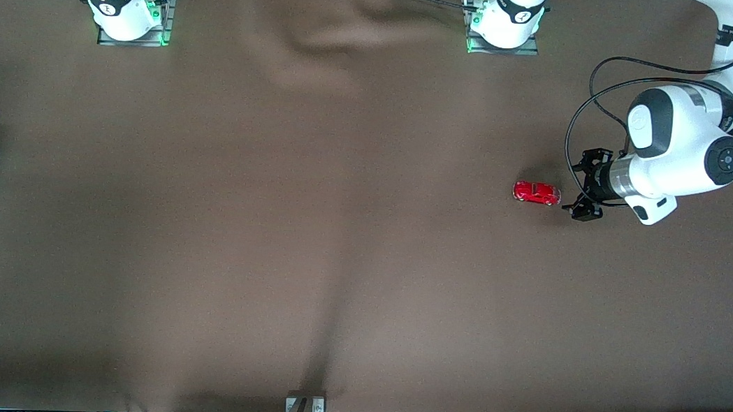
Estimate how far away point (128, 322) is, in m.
1.014
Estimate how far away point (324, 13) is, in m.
1.261
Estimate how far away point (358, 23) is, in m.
1.239
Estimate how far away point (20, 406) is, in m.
0.963
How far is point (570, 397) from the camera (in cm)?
96.8
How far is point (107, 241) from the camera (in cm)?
107.8
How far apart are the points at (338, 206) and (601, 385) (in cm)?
68.7
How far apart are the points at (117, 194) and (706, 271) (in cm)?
140.4
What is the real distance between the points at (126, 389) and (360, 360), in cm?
50.4
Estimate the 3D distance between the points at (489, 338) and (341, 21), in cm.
88.7
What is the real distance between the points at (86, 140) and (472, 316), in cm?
103.3
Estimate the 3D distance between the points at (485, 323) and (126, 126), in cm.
99.5
